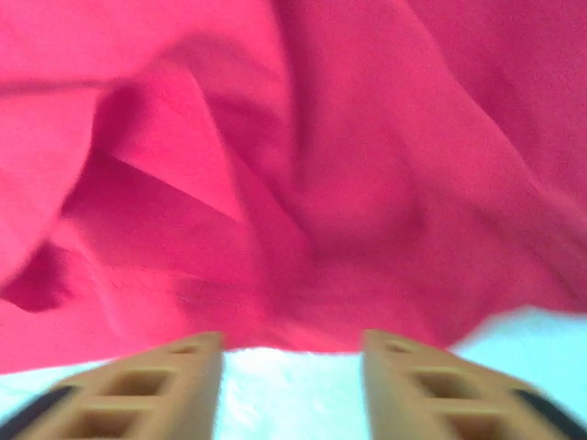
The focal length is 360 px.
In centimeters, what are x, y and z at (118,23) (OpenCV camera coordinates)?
(-6.5, -7.3, 13.4)

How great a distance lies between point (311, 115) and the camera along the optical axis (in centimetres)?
12.1

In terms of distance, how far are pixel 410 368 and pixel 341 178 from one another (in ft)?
0.219

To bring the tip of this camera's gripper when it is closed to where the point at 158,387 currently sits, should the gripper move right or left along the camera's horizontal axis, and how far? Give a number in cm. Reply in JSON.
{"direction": "left", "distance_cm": 2.8}

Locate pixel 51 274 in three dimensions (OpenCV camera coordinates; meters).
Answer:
(-0.117, 0.028, 0.175)

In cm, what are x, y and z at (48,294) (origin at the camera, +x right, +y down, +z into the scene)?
(-12.1, 3.8, 17.8)

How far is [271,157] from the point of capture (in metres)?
0.128

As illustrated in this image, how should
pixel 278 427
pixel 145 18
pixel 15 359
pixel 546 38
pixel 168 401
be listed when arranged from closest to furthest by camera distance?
pixel 168 401 < pixel 546 38 < pixel 145 18 < pixel 278 427 < pixel 15 359

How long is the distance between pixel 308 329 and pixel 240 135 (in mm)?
77

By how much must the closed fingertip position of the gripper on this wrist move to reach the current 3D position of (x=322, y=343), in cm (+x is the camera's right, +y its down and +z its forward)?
(1.1, 1.4, 4.4)

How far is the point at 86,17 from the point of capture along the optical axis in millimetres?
139

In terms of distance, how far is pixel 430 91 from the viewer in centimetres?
10.8

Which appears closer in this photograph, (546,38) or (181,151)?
(546,38)

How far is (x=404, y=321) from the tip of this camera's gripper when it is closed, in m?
0.050

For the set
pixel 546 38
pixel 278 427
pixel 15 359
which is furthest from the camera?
pixel 15 359

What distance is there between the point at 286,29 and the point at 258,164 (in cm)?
4.5

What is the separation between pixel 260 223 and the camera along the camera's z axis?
13.4cm

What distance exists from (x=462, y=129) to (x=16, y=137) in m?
0.175

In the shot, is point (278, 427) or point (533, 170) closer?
point (533, 170)

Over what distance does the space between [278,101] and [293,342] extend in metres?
0.091

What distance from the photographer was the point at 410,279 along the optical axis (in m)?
0.121

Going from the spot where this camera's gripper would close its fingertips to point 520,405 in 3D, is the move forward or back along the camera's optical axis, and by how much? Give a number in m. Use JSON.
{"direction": "back", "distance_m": 0.035}

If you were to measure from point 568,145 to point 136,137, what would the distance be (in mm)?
143

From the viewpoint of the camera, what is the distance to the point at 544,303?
109 millimetres

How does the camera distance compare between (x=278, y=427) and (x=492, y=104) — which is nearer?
(x=492, y=104)

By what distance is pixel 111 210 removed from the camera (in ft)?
0.492

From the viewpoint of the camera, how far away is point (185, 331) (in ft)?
0.512
